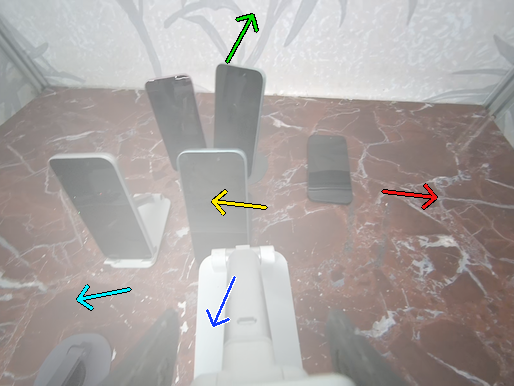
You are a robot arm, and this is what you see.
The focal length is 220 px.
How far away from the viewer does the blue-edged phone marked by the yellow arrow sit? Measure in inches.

roughly 9.5 in

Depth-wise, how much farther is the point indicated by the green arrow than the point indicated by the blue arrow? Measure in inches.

roughly 12.7 in

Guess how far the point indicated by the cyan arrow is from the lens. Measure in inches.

roughly 11.1 in

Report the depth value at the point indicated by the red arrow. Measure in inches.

roughly 14.2 in

